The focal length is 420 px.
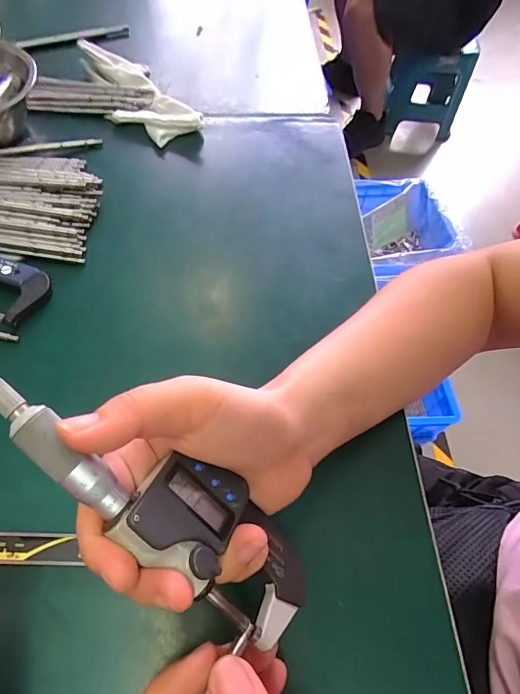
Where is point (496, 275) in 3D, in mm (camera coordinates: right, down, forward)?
(145, -41, 294)

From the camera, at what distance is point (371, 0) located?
1265 mm

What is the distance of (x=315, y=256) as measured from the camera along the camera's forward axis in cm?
35.9

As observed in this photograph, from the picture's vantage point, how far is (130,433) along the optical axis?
147 millimetres

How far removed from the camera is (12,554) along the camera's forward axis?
0.201 meters

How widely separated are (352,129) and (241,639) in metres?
1.728

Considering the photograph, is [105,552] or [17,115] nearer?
[105,552]

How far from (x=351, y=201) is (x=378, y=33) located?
4.239 feet

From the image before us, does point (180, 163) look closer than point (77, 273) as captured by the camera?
No

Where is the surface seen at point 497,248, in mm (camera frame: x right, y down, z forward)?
(149, -60, 304)

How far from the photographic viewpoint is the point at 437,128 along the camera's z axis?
182.8 centimetres

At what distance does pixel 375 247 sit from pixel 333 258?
2.563 ft

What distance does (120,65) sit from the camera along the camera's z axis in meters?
0.438

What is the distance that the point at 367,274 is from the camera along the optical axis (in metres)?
0.350

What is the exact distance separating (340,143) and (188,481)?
37.3 cm

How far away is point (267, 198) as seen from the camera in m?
0.394

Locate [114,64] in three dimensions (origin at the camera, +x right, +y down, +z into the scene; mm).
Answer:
(-149, -277, 437)

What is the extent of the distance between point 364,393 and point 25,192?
0.305 m

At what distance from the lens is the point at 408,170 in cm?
185.1

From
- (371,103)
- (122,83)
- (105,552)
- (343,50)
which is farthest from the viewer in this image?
(371,103)

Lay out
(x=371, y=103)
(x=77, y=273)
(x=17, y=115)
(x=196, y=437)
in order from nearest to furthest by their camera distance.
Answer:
1. (x=196, y=437)
2. (x=77, y=273)
3. (x=17, y=115)
4. (x=371, y=103)

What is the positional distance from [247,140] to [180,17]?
0.506 metres

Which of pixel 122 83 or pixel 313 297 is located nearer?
pixel 313 297
